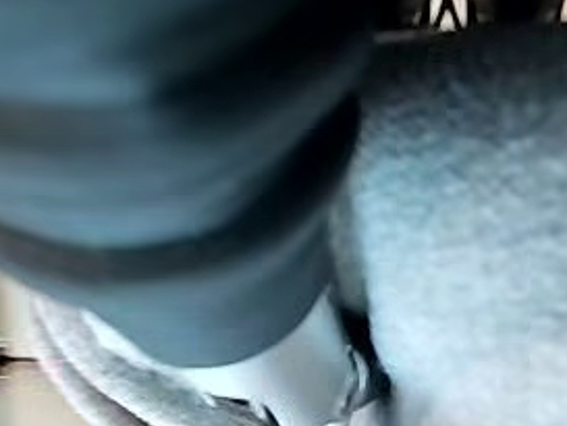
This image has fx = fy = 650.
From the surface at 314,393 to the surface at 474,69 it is 4.4 cm.
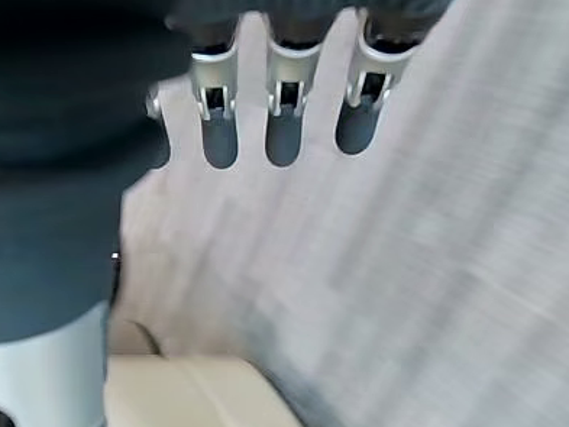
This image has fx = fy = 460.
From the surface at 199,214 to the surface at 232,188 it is 12.6 cm.
